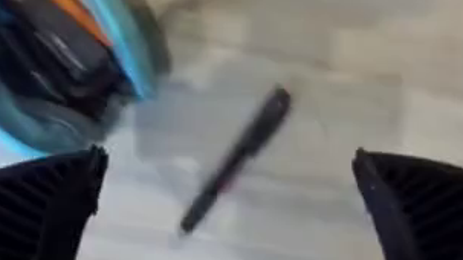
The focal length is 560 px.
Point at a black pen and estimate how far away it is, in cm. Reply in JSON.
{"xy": [269, 120], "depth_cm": 40.6}
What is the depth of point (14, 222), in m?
0.143
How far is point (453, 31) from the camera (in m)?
0.411
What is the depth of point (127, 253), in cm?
42.9
